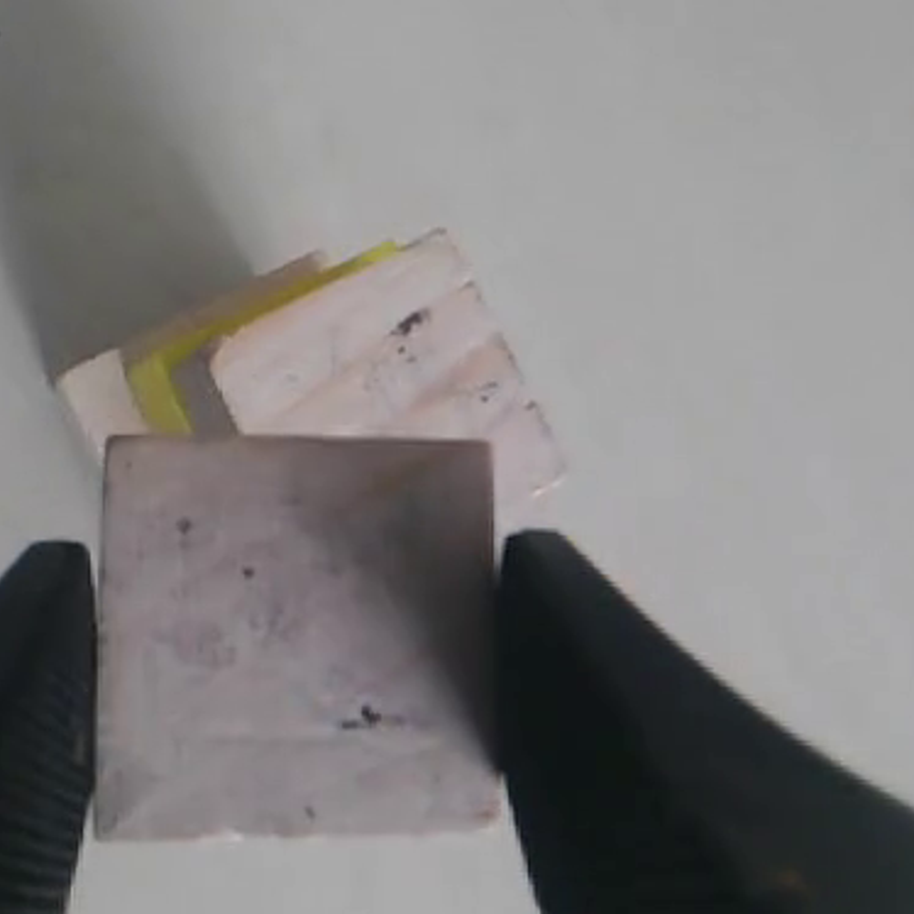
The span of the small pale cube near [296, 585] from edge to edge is 1.4 inches.
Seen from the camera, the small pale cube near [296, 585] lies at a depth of 4.3 inches.
